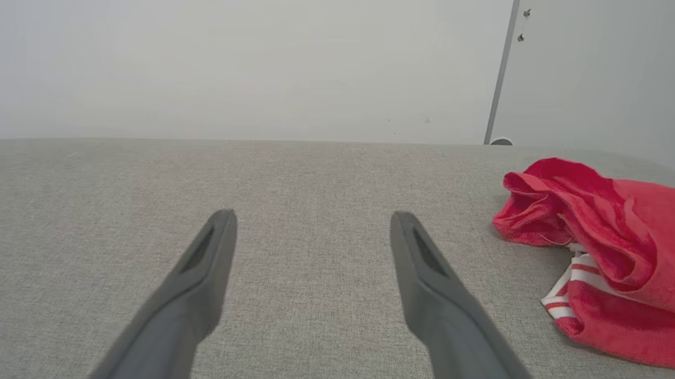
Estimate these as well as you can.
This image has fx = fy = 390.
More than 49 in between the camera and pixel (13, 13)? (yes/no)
No.
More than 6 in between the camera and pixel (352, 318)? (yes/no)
Yes.
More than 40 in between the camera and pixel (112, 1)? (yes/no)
No.
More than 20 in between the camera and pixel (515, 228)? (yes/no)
No.
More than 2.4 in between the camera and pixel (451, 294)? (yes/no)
Yes.
